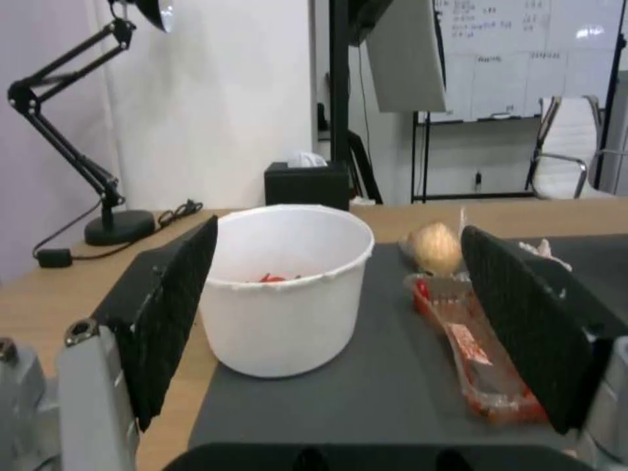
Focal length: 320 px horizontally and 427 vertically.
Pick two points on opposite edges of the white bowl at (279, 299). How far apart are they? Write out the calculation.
Actual span ≈ 21.9 cm
Edges: (262, 376), (302, 205)
Span in pixels = √((302 - 262)² + (376 - 205)²) = 176 px
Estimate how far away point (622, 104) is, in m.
2.743
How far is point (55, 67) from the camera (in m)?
0.654
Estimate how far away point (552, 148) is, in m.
2.278
